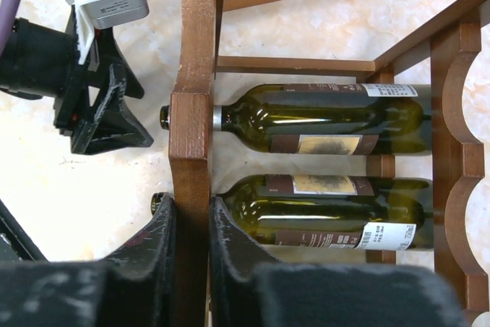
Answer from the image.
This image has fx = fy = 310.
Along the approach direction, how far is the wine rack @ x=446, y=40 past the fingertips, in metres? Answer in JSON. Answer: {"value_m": 0.155}
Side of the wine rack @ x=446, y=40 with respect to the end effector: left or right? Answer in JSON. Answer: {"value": "right"}
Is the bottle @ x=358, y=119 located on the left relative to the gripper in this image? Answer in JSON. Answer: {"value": false}
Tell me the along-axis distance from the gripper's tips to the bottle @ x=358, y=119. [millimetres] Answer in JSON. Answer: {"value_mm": 144}
